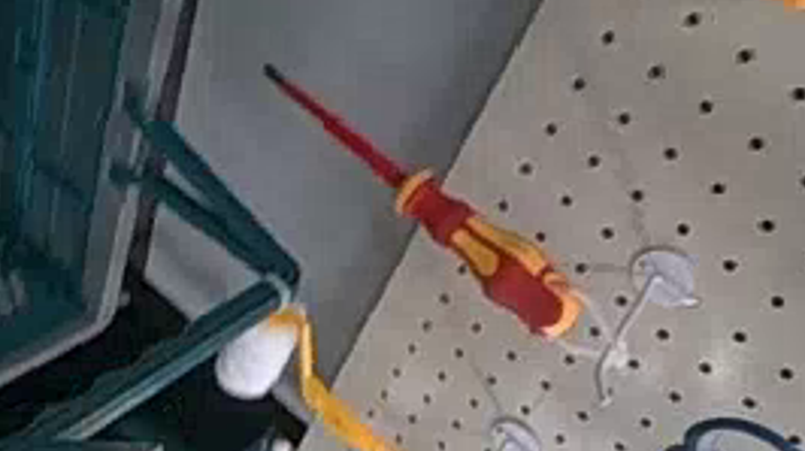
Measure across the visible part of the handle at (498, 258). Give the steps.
Physical span ≈ 9.8 cm
Edge pixels: (413, 176), (567, 325)
Span in pixels = √((567 - 413)² + (325 - 176)²) = 214 px
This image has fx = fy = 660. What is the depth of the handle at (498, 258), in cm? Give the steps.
Distance = focal length · physical span / span in pixels = 660 · 9.8 / 214 = 30.2 cm
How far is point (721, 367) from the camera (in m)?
0.35
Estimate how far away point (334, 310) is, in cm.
55.4
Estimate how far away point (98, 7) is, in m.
0.30
